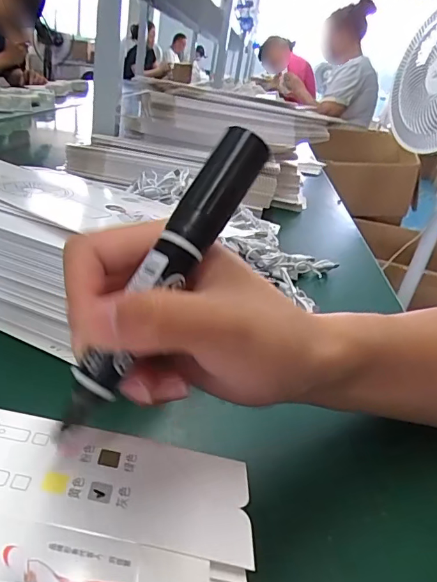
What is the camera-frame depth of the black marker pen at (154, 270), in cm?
16.4
